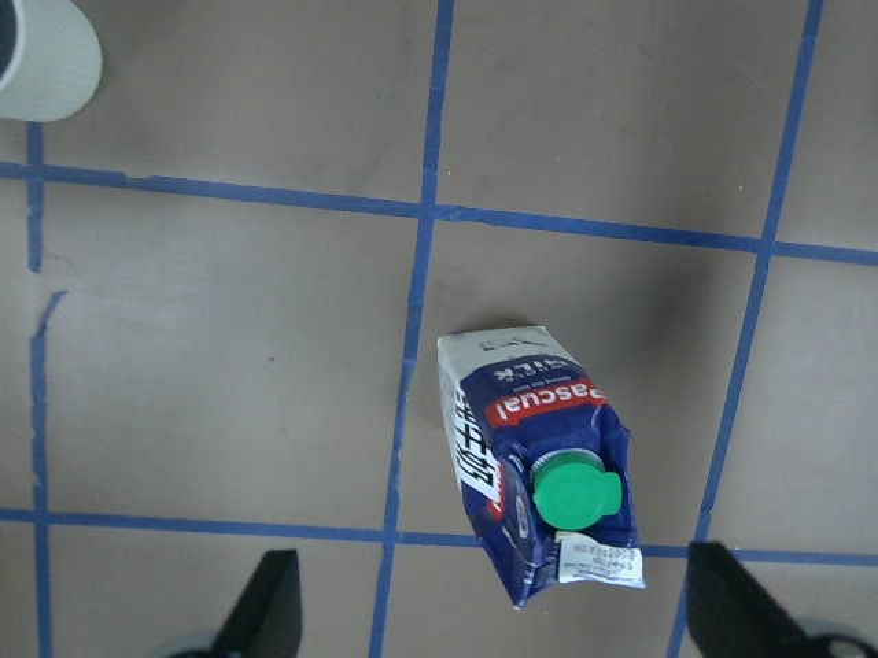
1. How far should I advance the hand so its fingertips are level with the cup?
17.7 centimetres.
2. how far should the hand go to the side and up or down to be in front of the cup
That's 20.9 centimetres to the left and 18.0 centimetres up.
